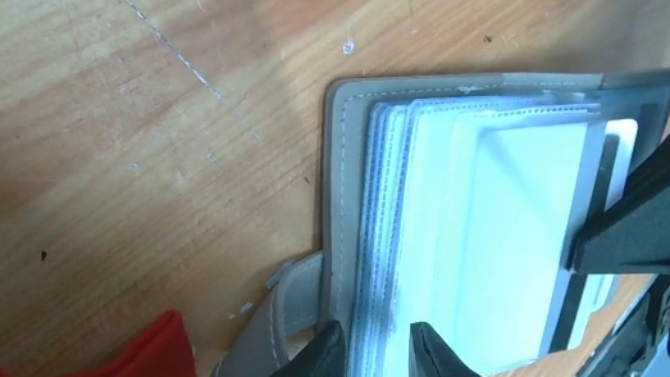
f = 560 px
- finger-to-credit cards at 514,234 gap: 2.1 inches
